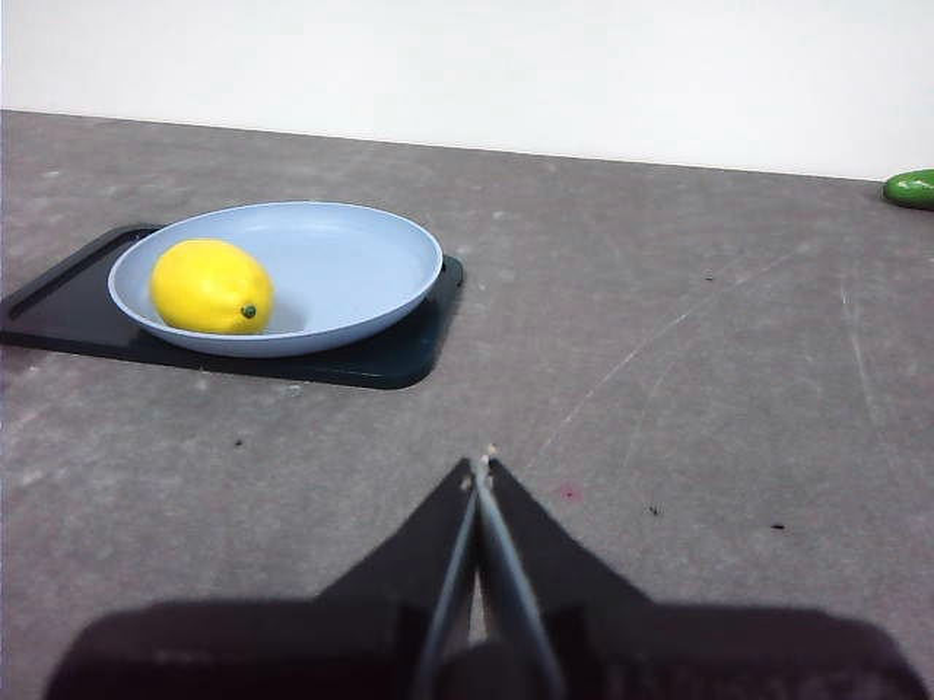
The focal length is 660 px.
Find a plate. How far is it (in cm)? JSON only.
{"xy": [350, 263], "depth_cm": 45.9}
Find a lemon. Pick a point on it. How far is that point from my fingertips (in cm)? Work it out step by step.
Where the fingertips would meet: pixel (478, 474), depth ≈ 13.4 cm
Lemon: pixel (213, 288), depth ≈ 34.1 cm
Ahead = object depth − fingertip depth = 34.1 − 13.4 = 20.7 cm
Right of the fingertips ≈ -13.7 cm
Down from the fingertips ≈ -5.7 cm
Straight-line distance = √(ahead² + right² + down²) = √(20.7² + (-13.7)² + (-5.7)²) = 25.5 cm
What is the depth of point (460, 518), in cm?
10.1
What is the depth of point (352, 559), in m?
0.265
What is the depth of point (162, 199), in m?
0.576
